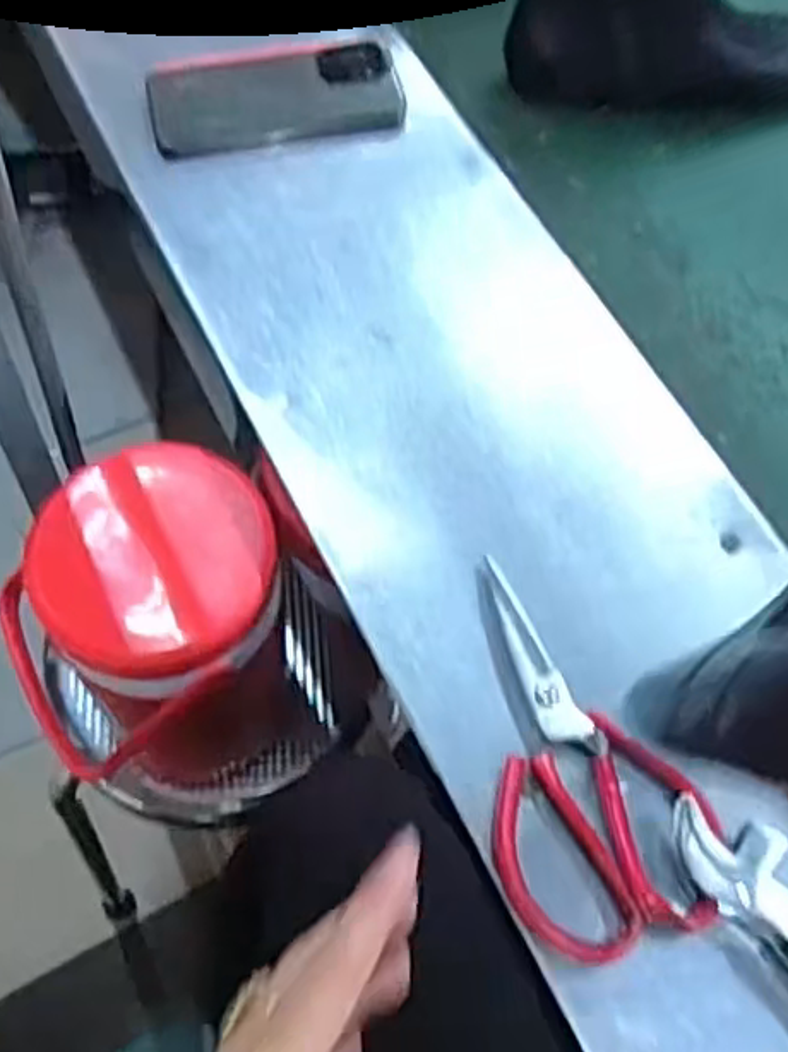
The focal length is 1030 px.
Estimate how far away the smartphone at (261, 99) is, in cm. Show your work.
Opposite edges: (148, 113), (399, 78)
True size across the view ≈ 17.4 cm
Size in the image = √((399 − 148)² + (113 − 78)²) = 253 px
Distance = focal length × true size / size in the image = 1030 × 17.4 / 253 = 70.8 cm
